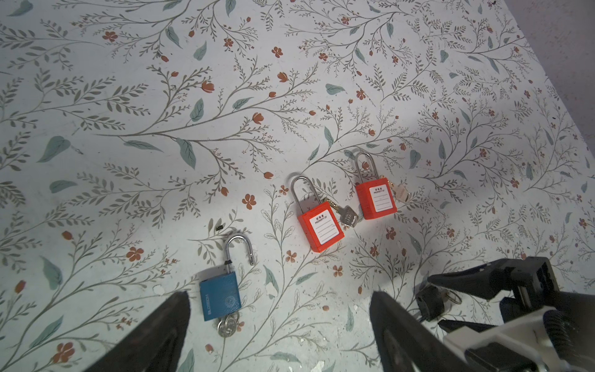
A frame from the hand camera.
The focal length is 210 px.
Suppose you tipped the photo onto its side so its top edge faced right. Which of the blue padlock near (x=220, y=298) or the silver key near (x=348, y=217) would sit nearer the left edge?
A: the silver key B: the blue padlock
B
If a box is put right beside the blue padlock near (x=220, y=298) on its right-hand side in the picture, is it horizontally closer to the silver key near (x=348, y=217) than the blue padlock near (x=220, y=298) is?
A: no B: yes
B
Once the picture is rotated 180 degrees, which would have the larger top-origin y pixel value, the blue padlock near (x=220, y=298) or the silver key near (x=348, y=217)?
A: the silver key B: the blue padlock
A
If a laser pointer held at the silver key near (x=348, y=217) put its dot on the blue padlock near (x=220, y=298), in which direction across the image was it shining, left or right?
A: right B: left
B
